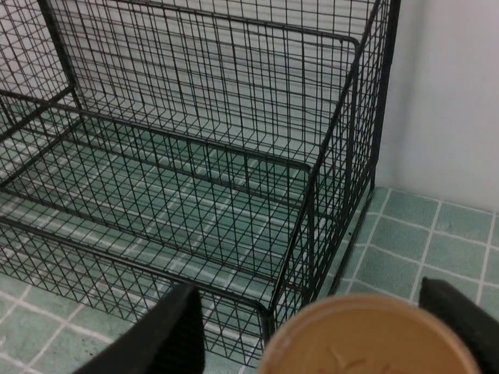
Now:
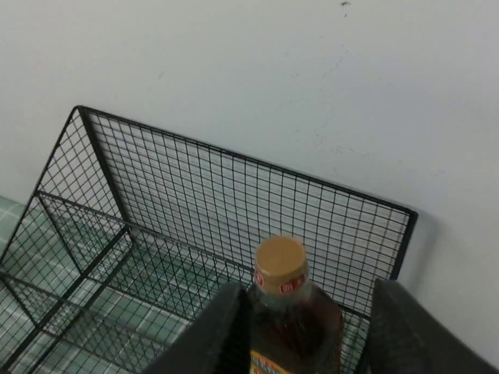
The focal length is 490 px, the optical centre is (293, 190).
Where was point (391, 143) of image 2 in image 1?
out of view
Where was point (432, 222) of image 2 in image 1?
out of view
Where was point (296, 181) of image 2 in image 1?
out of view
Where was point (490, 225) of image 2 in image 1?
out of view
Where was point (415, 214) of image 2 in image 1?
out of view
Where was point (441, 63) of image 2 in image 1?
out of view
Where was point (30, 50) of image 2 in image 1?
out of view
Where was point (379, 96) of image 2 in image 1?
out of view
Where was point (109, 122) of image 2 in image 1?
out of view
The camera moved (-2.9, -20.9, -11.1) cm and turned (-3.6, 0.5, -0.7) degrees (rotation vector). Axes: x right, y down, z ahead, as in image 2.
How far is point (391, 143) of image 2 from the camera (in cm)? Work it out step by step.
Match in image 1: out of view, so can't triangulate
Depth by eye ≈ 39.5 cm
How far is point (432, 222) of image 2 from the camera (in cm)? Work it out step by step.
Match in image 1: out of view, so can't triangulate
Depth by eye ≈ 44.1 cm
